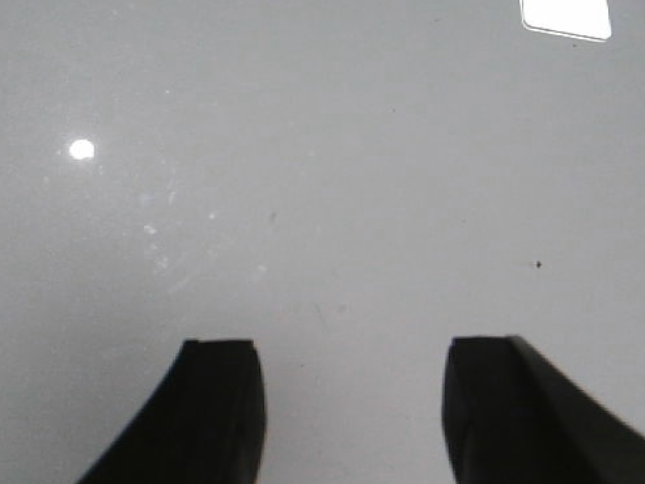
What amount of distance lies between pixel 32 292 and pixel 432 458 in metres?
0.20

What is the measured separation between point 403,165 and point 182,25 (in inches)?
6.32

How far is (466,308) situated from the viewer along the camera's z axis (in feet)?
1.13

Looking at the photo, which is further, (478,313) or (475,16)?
(475,16)

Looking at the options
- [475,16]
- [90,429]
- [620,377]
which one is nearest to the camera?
[90,429]

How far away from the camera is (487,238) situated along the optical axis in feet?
1.19

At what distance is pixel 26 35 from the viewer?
373 millimetres

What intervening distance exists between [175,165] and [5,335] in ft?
0.39

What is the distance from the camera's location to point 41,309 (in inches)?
12.24

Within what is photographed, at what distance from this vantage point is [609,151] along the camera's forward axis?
403 millimetres

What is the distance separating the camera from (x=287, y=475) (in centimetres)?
29.7

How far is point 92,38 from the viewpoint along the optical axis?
37.9cm

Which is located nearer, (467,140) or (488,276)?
(488,276)

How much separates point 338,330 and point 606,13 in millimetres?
313

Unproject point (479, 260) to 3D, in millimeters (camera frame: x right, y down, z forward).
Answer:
(87, 10, 357)

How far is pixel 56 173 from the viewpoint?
341 mm

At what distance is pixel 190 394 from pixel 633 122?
0.40m

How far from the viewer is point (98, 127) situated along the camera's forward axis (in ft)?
1.17

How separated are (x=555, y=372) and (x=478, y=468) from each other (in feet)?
0.06

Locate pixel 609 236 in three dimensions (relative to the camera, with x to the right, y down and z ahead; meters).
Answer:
(0.168, -0.004, 0.376)

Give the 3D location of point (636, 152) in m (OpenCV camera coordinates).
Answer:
(0.200, -0.057, 0.406)

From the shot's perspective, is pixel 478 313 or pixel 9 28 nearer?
pixel 478 313

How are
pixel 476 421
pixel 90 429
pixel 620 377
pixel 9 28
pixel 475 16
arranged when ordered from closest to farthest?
pixel 476 421 → pixel 90 429 → pixel 620 377 → pixel 9 28 → pixel 475 16
